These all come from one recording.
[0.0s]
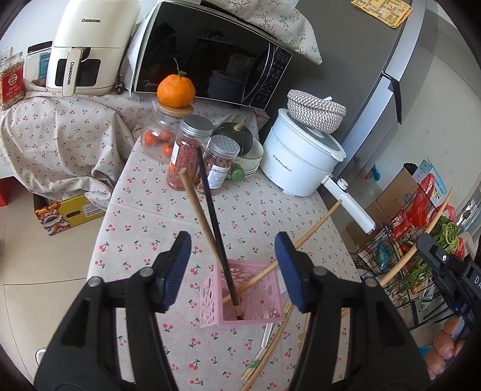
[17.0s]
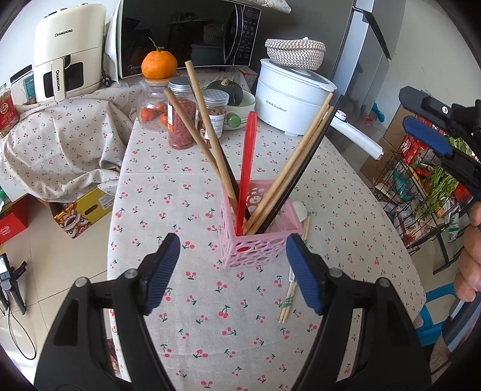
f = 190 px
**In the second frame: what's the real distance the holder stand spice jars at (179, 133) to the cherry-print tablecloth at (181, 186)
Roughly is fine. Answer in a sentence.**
Going straight from the holder stand spice jars at (179, 133) to the cherry-print tablecloth at (181, 186) covers 4 inches.

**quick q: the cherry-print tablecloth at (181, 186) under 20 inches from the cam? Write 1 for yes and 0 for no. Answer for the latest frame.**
1

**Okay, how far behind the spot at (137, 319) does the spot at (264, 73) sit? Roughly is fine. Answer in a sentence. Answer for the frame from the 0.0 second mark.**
The distance from the camera to the spot at (264, 73) exceeds that to the spot at (137, 319) by 18 inches.

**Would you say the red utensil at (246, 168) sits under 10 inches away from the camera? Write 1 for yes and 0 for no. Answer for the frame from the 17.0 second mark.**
1

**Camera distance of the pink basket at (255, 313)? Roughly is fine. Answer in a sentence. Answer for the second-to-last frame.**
In camera coordinates, the pink basket at (255, 313) has a depth of 8 inches.

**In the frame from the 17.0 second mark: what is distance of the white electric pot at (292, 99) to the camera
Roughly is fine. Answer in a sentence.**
The camera sees the white electric pot at (292, 99) at a depth of 16 inches.

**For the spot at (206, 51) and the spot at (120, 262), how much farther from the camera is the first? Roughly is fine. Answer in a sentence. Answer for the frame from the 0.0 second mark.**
The additional distance from the camera to the spot at (206, 51), beyond the spot at (120, 262), is 6 inches.

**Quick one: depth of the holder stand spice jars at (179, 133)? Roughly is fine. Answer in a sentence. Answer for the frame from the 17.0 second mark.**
The range from the camera to the holder stand spice jars at (179, 133) is 14 inches.

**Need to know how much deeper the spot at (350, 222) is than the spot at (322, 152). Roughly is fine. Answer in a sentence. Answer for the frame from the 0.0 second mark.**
The depth of the spot at (350, 222) exceeds that of the spot at (322, 152) by 30 inches.

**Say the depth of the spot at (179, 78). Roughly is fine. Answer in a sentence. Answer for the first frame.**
The estimated depth of the spot at (179, 78) from the camera is 12 inches.

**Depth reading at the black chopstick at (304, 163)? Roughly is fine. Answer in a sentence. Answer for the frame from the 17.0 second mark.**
Judging by eye, the black chopstick at (304, 163) is 7 inches from the camera.

